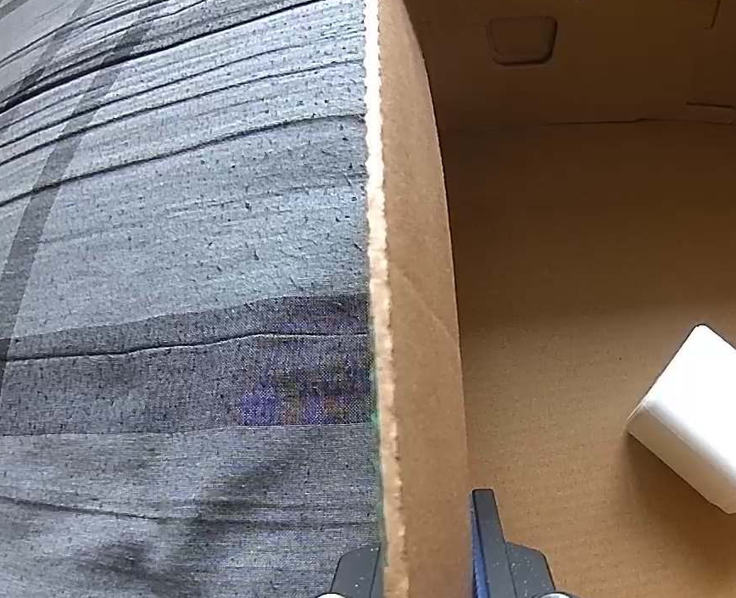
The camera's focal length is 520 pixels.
Depth of the spot at (107,429) from the viewer?
a) 60 cm
b) 35 cm
c) 20 cm
c) 20 cm
From the camera's point of view, is the spot at (419,439) more than 10 cm away?
a) No
b) Yes
a) No
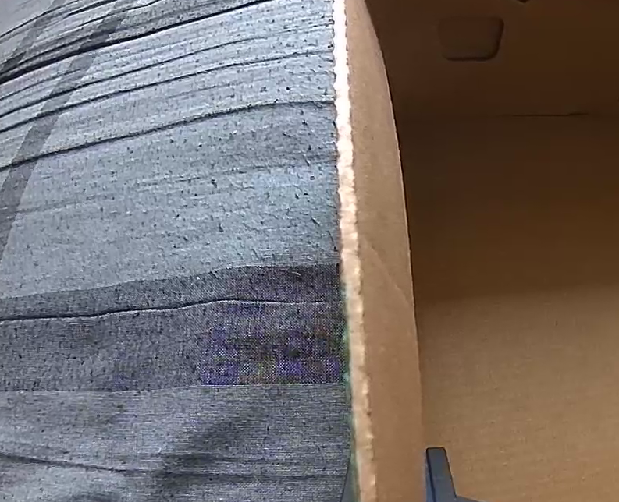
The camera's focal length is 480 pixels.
Depth of the spot at (236,361) from the viewer?
a) 19 cm
b) 32 cm
a) 19 cm
From the camera's point of view, is the spot at (609,111) more than 13 cm away?
a) No
b) Yes
b) Yes
